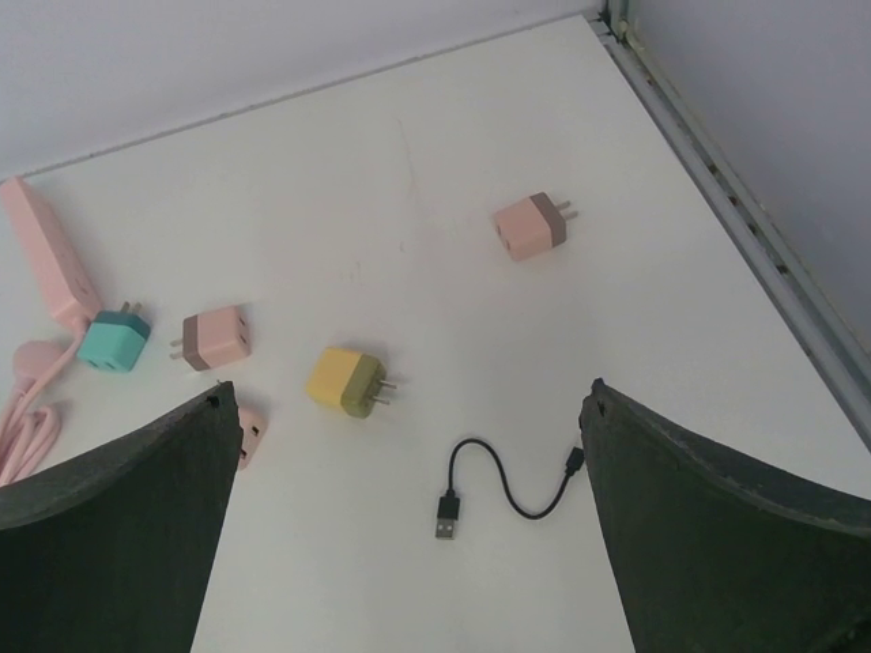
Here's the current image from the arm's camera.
In a horizontally flipped copy of this photo, is the mint-green USB plug at (113, 340) to the left or right of the yellow plug at (346, 381)? right
Sliding the yellow plug at (346, 381) toward the mint-green USB plug at (113, 340)? Push it left or right, as the camera sees it? left
